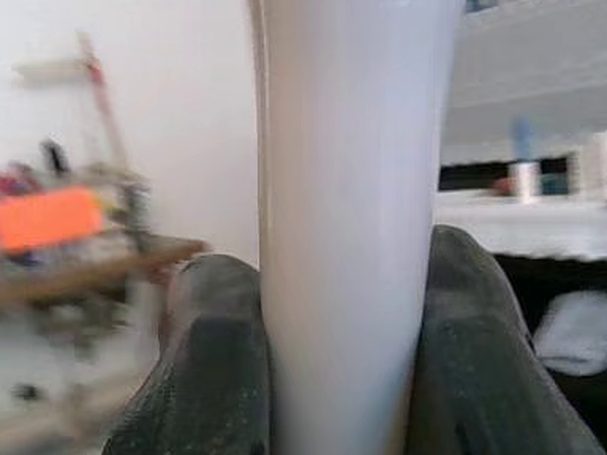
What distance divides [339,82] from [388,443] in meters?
0.045

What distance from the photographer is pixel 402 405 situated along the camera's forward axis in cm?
8.0

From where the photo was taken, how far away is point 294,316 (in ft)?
0.245

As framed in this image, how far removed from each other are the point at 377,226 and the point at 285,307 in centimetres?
1.5

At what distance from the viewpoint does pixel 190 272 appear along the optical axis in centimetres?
9.4

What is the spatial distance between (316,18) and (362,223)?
0.022 metres

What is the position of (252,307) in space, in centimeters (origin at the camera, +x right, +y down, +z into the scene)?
(-0.7, 1.0, 8.0)

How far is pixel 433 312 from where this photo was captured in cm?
8.0

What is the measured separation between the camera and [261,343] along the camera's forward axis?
7.5cm

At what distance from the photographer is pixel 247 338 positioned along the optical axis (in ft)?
0.242

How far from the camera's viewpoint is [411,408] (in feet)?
0.263

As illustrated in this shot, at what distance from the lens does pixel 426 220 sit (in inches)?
2.93

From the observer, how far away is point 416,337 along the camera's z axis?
0.078 metres

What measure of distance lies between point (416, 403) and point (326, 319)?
0.017 meters

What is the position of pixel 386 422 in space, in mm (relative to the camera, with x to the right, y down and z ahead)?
(10, 24, 79)

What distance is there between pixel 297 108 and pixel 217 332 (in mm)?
27

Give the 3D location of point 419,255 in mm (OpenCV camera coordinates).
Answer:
(13, 3, 75)
